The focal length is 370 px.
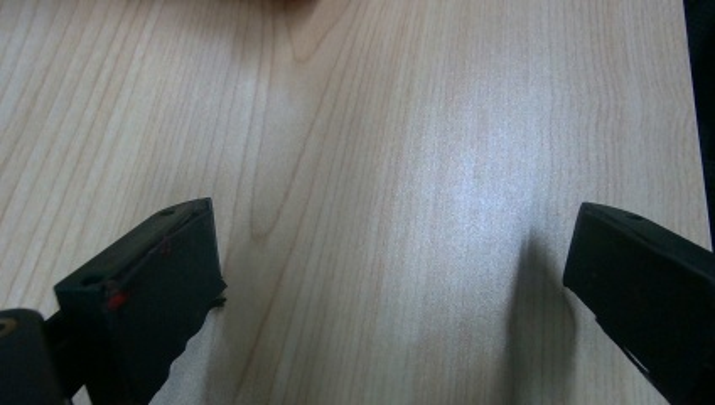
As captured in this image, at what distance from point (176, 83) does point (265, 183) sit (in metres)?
0.046

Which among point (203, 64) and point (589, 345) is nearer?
point (589, 345)

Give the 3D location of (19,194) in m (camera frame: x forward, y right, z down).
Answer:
(0.105, -0.098, -0.002)

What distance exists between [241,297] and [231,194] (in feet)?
0.096

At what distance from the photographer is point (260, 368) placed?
9.2 centimetres

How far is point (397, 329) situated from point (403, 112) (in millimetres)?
64

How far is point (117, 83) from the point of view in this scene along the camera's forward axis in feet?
0.380

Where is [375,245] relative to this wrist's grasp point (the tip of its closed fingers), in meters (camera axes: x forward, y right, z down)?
(-0.012, -0.005, 0.004)

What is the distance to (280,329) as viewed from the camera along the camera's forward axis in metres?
0.095

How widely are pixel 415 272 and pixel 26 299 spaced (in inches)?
4.10

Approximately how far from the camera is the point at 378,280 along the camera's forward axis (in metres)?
0.099

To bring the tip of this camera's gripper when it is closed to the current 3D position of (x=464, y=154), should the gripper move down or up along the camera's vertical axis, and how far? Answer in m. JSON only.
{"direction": "up", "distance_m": 0.022}

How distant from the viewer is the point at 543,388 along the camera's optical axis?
0.301 ft

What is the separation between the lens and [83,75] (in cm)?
11.7

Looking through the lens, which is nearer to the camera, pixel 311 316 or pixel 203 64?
pixel 311 316

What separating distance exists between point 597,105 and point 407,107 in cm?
6.1

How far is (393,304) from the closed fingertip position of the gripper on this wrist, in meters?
0.025

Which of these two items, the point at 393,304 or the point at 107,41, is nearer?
the point at 393,304

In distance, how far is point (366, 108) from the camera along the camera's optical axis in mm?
114

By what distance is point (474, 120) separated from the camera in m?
0.113

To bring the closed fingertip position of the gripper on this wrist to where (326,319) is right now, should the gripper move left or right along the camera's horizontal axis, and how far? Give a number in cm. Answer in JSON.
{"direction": "left", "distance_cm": 1.8}

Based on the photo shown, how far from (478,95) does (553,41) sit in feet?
0.115

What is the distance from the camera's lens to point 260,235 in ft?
0.335

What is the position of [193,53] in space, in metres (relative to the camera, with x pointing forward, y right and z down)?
(0.119, -0.054, -0.049)

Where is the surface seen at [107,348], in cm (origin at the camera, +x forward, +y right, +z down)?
(5.7, -3.9, 2.3)
